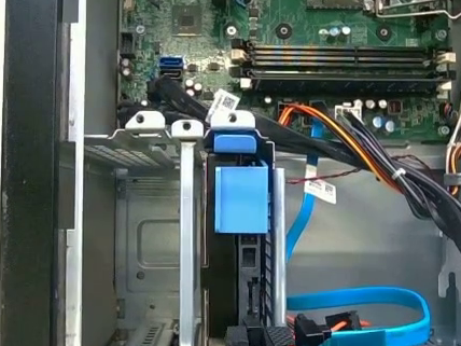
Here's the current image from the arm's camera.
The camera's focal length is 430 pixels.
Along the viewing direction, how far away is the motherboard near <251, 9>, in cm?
approx. 31.2 centimetres
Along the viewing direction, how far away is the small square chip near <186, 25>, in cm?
approx. 31.1 centimetres
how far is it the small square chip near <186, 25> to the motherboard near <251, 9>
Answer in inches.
approx. 1.9 inches
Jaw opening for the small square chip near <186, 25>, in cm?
approx. 2.0 centimetres
